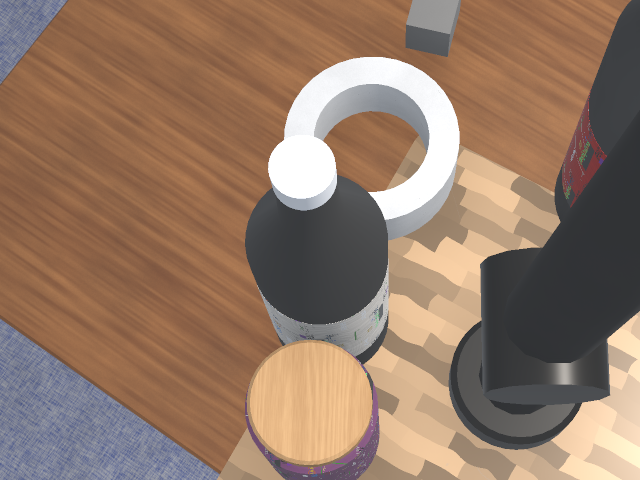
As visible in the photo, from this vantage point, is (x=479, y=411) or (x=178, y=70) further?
(x=178, y=70)

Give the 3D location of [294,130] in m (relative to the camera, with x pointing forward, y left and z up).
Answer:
(0.842, 0.017, 0.072)

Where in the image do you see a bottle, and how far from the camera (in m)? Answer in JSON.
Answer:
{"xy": [319, 252], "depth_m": 0.629}

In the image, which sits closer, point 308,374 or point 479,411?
point 308,374

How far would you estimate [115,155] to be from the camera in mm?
896

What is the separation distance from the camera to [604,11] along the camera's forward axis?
2.977ft

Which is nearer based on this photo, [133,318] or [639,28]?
[639,28]

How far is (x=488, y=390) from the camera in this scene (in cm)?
65.2

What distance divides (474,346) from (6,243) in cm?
33.0

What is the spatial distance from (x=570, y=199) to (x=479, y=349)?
0.11 meters

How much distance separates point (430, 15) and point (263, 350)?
0.837 ft

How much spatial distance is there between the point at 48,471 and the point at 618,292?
109.2cm

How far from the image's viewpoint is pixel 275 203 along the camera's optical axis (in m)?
0.64

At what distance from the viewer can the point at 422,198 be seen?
0.82m

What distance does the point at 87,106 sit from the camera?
0.91 meters

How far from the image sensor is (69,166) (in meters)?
0.90

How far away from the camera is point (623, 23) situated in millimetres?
644

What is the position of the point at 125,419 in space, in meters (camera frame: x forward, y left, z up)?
(1.481, 0.226, -0.209)

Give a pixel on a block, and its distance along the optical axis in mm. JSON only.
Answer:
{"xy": [432, 25], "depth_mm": 871}
